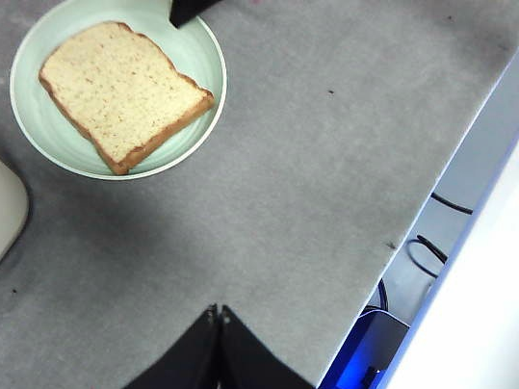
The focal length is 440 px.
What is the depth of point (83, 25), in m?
0.426
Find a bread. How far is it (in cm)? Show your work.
Position in the image: (111, 81)
Edge pixels: (77, 126), (163, 52)
Apparent size = sqrt((163 - 77)^2 + (126 - 52)^2) = 113 px
Actual size ≈ 10.7 cm
Depth = focal length * actual size / apparent size = 440 * 10.7 / 113 = 41.7 cm
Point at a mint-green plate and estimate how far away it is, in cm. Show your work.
Position in the image: (193, 47)
Edge pixels: (11, 90), (225, 90)
Apparent size = 225 - 11 = 214 px
Actual size ≈ 19.2 cm
Depth = focal length * actual size / apparent size = 440 * 19.2 / 214 = 39.5 cm
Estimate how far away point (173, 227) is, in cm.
39.3
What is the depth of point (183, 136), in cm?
40.9
